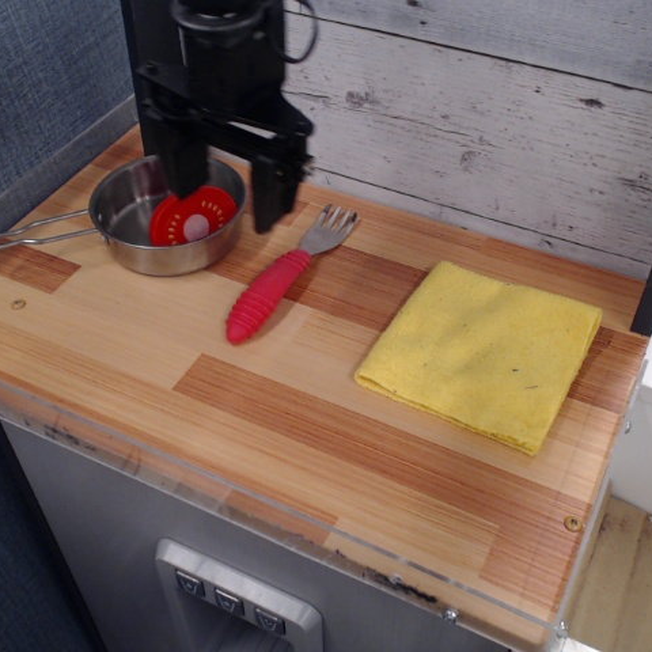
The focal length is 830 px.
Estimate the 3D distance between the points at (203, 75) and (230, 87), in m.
0.015
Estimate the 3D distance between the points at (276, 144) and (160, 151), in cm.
7.3
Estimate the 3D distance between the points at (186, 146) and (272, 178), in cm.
6.9
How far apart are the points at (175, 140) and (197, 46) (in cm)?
6.3
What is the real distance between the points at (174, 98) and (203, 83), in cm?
3.8
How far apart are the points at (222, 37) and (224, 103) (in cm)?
3.7
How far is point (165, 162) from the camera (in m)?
0.439
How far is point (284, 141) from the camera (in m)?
0.400
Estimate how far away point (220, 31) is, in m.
0.361
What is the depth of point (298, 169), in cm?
40.2
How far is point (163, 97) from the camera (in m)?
0.424
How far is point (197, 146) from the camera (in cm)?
44.8
